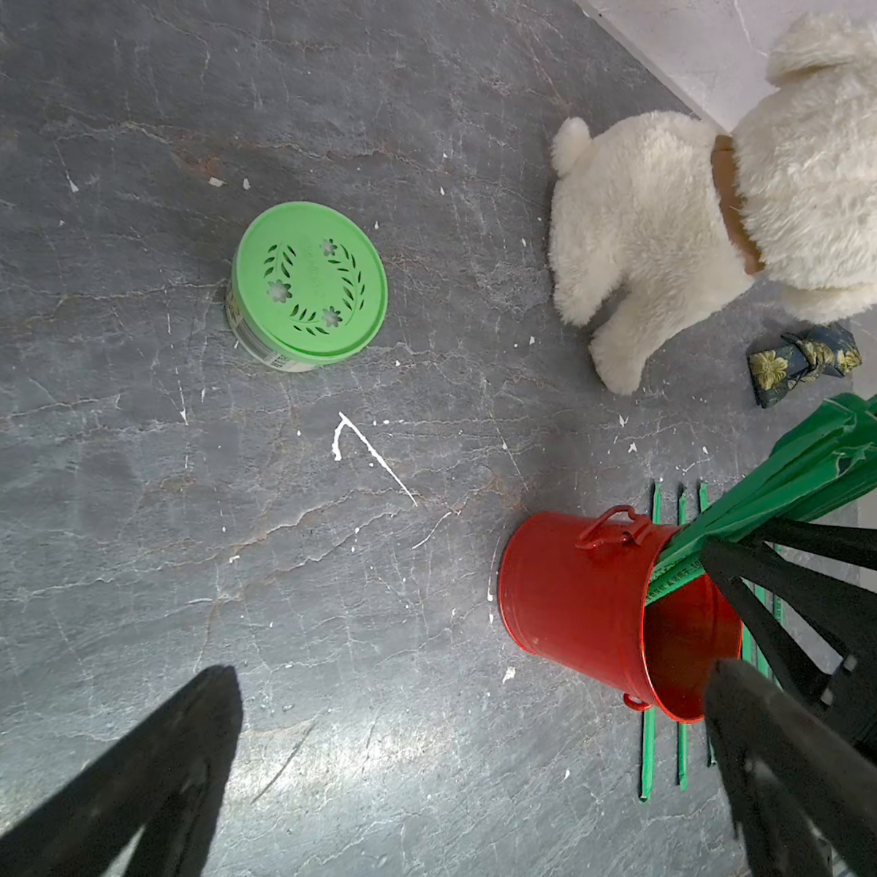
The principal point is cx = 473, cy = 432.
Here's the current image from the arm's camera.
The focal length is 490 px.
In meters, how far is the fluffy white plush dog from the fingertips along x, y and z, given camera axes x right, y down, z forward? Positive values mean it lies in that axis's positive direction from the fingertips.
(0.188, -0.163, 0.168)
From the gripper's fingertips, what is the position of the green-lidded jar, in meters? Axes: x right, y down, z forward.
(-0.074, -0.104, 0.122)
